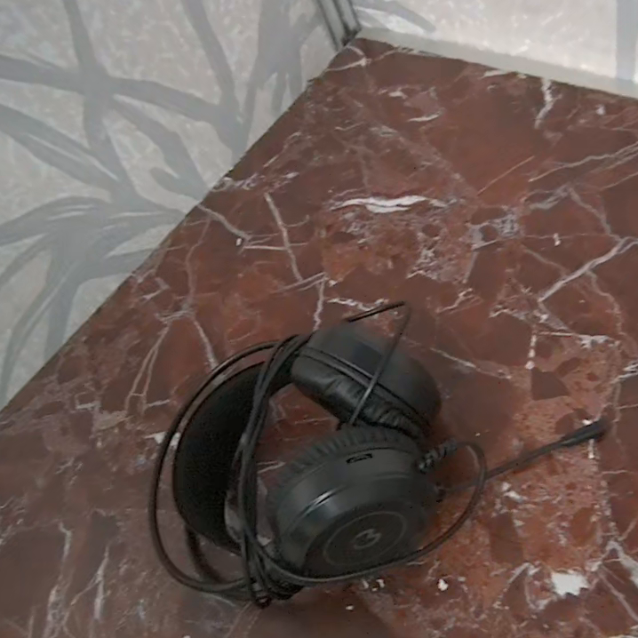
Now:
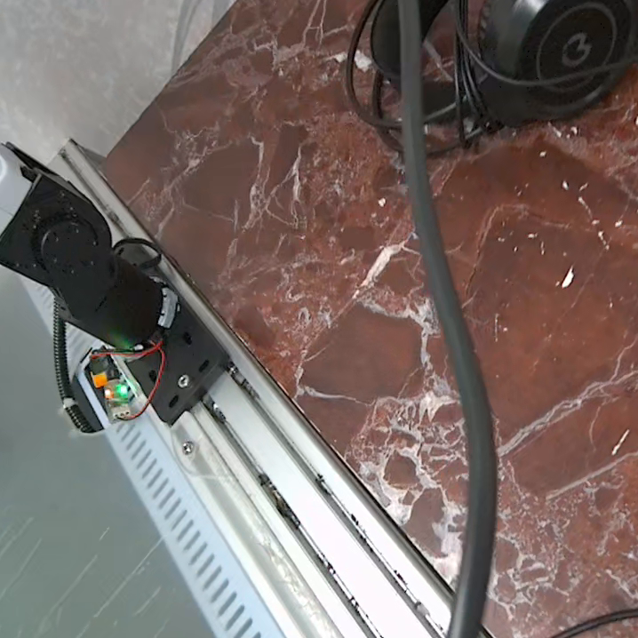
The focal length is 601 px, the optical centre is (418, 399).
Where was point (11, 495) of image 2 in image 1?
out of view
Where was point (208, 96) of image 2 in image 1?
[21, 457]
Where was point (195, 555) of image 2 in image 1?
out of view
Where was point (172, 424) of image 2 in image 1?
out of view
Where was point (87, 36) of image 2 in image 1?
out of view
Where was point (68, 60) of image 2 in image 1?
out of view
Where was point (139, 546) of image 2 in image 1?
out of view
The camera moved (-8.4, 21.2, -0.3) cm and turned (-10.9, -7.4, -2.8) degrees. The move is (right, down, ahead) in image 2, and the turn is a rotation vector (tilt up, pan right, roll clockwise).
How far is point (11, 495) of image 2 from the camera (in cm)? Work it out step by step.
Match in image 1: out of view, so can't triangulate
Estimated depth ≈ 52.6 cm
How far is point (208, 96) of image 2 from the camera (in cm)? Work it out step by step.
Match in image 1: (21, 457)
Lens distortion: small, but non-square pixels can throw off triangulation
Estimated depth ≈ 61.3 cm
